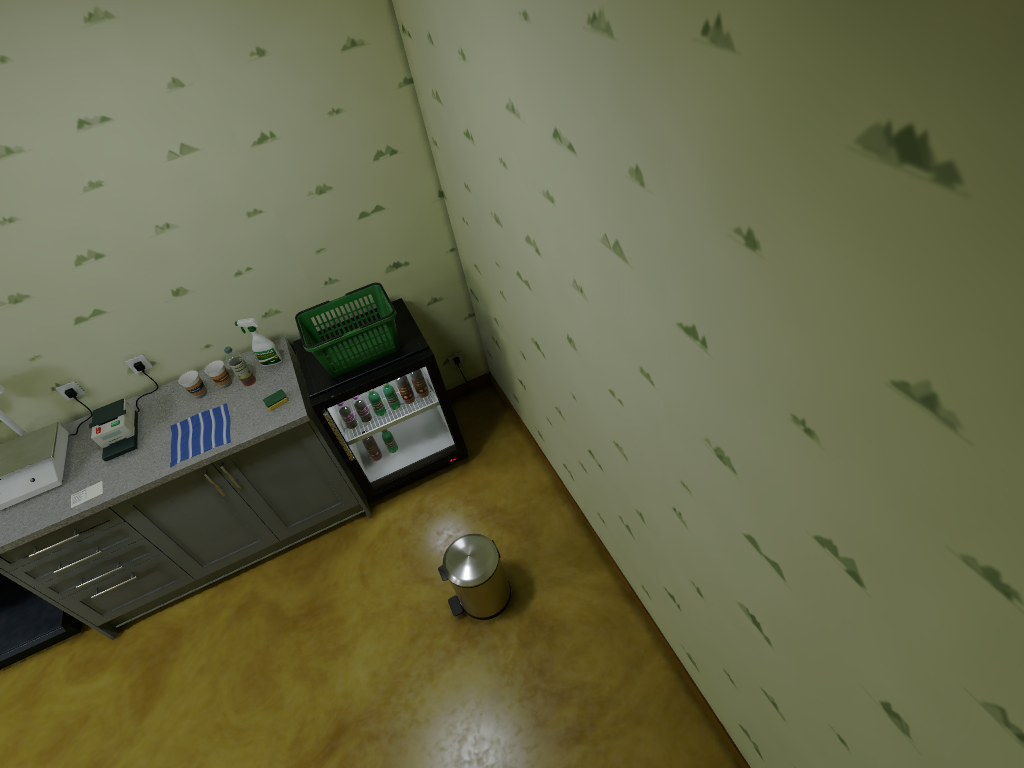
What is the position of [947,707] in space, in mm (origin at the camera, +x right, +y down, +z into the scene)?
(727, 540, 993)

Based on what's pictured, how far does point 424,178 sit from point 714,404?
2.035 metres

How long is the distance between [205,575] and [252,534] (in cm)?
32.9

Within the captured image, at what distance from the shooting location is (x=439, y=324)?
340.3cm

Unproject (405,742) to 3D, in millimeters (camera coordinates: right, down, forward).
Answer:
(-442, 1489, 2470)

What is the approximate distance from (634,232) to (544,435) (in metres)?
1.871

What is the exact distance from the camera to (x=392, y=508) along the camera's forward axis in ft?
10.799

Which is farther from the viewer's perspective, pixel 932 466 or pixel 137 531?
pixel 137 531

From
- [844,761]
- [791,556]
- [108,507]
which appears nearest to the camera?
[791,556]

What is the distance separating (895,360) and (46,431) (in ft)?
10.431

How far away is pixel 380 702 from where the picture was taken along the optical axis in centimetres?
259.5

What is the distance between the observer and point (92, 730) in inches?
106.77

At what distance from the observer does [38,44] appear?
198.4 cm

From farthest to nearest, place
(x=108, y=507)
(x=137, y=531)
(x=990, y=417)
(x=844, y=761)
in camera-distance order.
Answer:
(x=137, y=531)
(x=108, y=507)
(x=844, y=761)
(x=990, y=417)

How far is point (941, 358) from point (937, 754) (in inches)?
32.18

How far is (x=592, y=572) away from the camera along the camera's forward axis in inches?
112.19

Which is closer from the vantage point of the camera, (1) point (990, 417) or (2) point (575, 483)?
(1) point (990, 417)

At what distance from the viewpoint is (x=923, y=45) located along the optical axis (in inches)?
23.57

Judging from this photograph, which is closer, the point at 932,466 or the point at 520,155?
the point at 932,466

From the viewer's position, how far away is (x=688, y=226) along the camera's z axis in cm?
110.8

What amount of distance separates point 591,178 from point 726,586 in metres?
1.156

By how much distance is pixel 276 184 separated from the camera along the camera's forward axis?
8.430 ft

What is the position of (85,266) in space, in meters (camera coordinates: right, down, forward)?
(-1.759, -0.485, 2.453)
